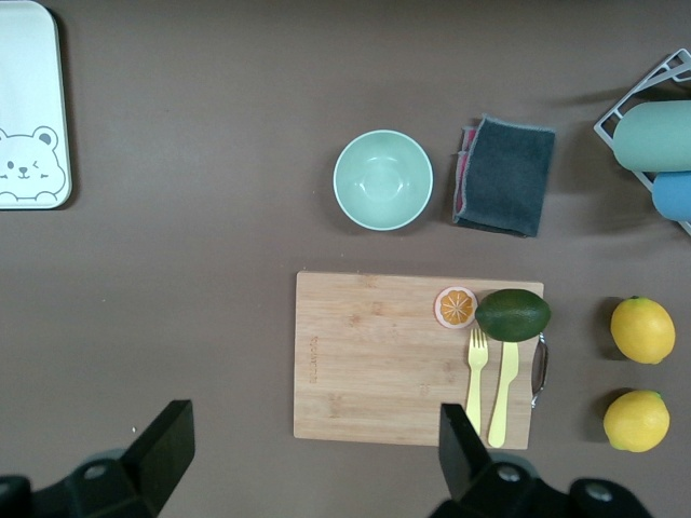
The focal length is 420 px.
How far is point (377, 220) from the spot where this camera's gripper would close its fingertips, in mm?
389

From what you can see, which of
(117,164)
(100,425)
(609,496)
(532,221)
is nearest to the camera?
(609,496)

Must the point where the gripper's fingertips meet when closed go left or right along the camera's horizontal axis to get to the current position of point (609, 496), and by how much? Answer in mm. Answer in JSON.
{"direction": "right", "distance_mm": 69}

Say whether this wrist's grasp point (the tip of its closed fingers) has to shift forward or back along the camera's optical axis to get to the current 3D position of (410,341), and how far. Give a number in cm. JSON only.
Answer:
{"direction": "forward", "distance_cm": 40.4}

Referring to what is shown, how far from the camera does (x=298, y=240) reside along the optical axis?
1.880 ft

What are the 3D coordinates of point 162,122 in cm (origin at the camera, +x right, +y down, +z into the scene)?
(-25.2, -18.8, 56.3)

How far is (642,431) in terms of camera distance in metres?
0.524

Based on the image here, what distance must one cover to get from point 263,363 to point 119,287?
23.2 centimetres

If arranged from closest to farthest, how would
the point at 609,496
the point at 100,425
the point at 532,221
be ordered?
the point at 609,496 → the point at 532,221 → the point at 100,425

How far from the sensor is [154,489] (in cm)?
12.0

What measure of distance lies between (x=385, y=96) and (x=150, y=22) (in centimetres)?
32.8

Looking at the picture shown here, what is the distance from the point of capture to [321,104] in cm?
55.2

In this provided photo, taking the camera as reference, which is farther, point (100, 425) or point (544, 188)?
point (100, 425)

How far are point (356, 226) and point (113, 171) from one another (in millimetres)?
344

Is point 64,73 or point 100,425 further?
point 100,425

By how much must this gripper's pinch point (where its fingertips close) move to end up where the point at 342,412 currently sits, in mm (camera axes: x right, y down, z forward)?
(3, 154, 422)

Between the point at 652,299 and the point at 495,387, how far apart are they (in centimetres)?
24.5

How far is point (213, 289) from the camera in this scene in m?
0.586

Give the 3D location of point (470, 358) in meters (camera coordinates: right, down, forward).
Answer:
(0.164, 0.132, 0.560)

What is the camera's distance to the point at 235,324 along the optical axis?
0.590m

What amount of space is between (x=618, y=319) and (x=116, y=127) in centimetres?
71.8

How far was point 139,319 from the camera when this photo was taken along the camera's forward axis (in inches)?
23.41

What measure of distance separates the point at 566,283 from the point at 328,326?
1.077ft

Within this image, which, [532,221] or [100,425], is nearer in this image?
[532,221]

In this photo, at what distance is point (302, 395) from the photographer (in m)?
0.586

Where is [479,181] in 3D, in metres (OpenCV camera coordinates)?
(0.168, -0.101, 0.533)

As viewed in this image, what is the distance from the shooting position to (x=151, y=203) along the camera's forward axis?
22.67 inches
